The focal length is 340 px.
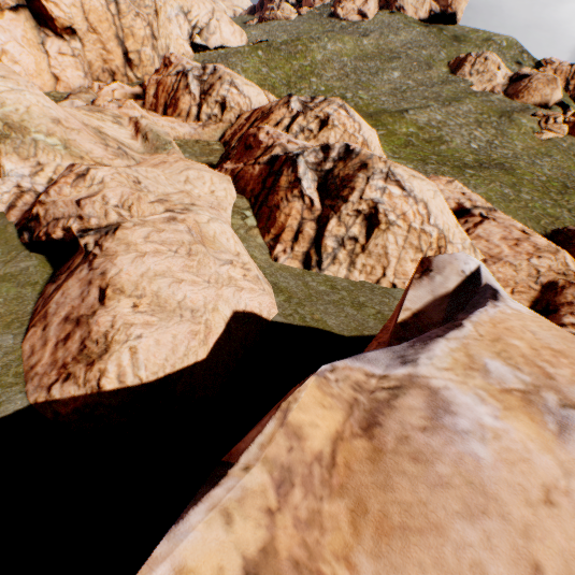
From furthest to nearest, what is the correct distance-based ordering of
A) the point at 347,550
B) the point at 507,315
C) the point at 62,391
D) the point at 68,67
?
the point at 68,67
the point at 62,391
the point at 507,315
the point at 347,550

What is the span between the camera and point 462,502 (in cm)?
345

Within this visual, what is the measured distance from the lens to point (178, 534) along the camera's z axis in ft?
6.58

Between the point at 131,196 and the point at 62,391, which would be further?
the point at 131,196

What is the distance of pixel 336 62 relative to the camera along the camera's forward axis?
2923 inches

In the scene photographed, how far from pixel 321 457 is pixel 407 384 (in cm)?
186

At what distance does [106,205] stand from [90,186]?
92.5 inches

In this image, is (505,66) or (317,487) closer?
(317,487)

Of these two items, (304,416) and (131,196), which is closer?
(304,416)

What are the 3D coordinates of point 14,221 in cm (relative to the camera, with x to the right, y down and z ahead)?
(-1399, -333, 1731)

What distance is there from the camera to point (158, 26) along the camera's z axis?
56714 mm

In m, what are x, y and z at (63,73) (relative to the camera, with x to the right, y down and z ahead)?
(-30.00, -28.49, 46.69)

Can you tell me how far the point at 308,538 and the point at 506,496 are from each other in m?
2.21

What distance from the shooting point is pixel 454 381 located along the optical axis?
492 cm

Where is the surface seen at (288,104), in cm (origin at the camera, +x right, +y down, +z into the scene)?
(2, -1743, 3413)

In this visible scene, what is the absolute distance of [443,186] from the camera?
2827 cm

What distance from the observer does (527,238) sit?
22.0 meters

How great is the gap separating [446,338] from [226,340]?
333 inches

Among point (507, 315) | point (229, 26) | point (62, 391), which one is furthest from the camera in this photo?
point (229, 26)

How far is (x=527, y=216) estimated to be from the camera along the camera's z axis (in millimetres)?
33130

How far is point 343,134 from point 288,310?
22.0 meters

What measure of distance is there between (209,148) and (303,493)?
120ft

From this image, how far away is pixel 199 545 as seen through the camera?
2.00 meters
